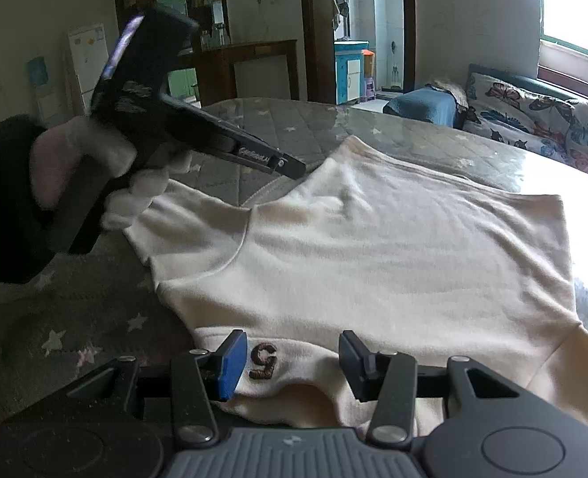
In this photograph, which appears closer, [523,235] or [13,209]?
[13,209]

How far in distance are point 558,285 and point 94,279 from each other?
0.38 m

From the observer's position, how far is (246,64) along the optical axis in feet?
8.12

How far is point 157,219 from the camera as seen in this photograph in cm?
29.5

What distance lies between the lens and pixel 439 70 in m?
1.69

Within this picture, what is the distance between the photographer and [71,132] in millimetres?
175

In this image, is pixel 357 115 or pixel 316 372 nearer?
pixel 316 372

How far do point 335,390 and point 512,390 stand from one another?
94mm

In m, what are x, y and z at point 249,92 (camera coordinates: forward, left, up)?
(2.658, 0.387, 1.283)

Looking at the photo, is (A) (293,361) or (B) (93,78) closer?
(A) (293,361)

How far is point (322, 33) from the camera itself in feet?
7.06

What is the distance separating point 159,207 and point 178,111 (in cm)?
15.9

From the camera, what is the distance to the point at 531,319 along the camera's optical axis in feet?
0.58

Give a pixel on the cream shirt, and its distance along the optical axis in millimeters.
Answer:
(380,252), 252 millimeters

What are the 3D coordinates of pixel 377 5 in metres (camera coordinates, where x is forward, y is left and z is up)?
(3.332, -1.064, 3.001)

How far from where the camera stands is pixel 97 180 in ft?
0.63

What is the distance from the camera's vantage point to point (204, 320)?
0.619 feet

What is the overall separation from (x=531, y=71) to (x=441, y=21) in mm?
602

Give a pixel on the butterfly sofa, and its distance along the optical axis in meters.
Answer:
(558, 127), 1.173 meters
